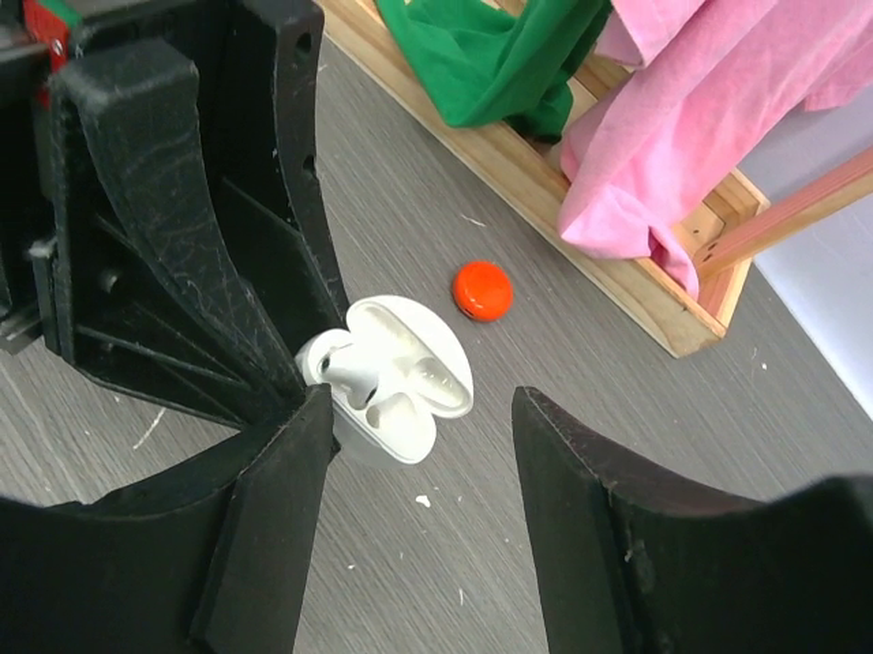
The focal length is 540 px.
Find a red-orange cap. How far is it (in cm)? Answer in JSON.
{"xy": [483, 286], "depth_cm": 42.1}
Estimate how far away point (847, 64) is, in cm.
47.5
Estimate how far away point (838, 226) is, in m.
0.578
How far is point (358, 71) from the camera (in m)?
0.478
